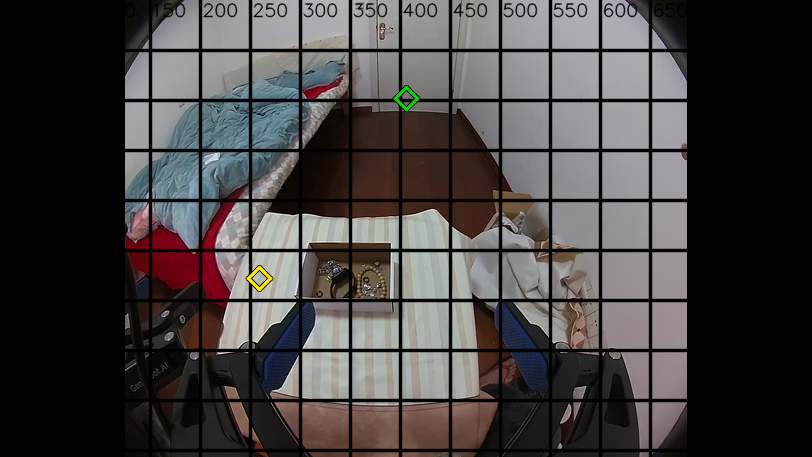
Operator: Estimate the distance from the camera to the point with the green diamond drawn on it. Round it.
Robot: 198 cm
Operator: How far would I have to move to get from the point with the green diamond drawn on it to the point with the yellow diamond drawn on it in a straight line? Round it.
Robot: 226 cm
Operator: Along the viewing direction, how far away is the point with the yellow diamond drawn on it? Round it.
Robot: 43 cm
